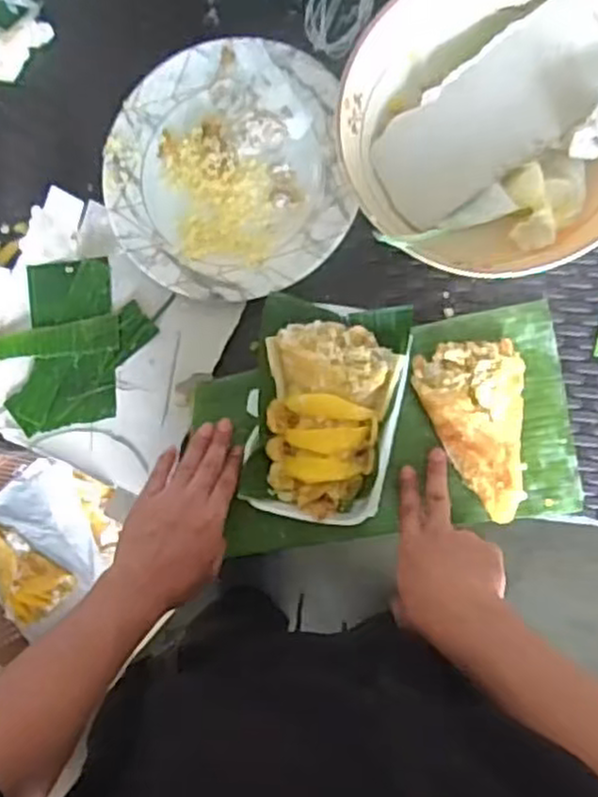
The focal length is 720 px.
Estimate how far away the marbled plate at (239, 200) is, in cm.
63.1
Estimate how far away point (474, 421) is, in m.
0.59
